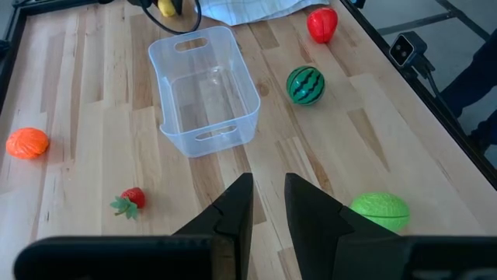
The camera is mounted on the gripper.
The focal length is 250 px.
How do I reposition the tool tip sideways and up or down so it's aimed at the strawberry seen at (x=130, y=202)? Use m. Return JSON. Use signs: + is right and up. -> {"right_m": -0.17, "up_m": -0.13}
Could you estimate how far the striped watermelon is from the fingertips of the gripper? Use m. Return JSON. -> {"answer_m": 0.32}
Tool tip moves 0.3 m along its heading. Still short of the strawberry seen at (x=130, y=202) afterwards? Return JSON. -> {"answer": false}
